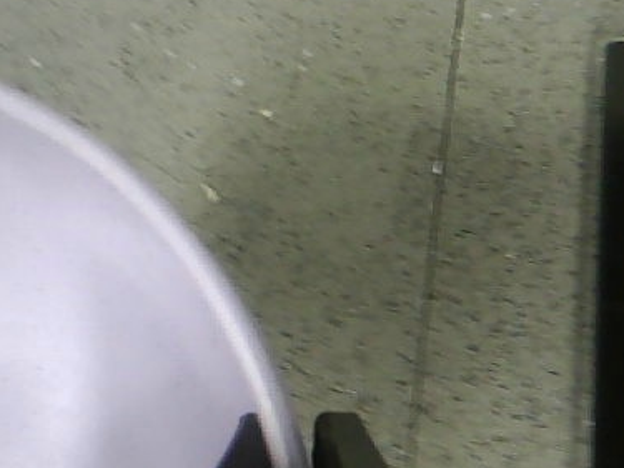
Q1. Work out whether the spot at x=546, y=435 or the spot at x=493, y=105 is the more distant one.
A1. The spot at x=493, y=105

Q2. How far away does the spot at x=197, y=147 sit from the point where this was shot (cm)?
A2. 34.7 centimeters

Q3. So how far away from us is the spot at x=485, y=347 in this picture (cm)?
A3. 30.1 centimeters

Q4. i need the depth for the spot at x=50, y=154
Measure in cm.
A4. 12.8 centimeters

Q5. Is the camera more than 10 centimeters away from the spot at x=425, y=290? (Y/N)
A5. Y

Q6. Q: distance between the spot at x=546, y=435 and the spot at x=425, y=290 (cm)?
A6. 6.8 centimeters

